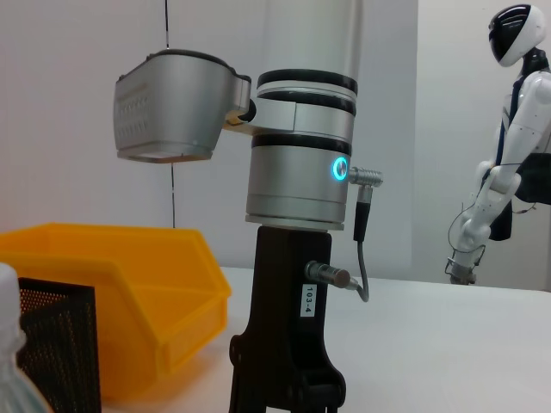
Estimate the camera's range to the bin at pixel (112, 292). Give it in centimetres. Just the number. If it isn't there, say 'absent'.
=> 40
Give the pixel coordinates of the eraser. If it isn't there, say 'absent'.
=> absent
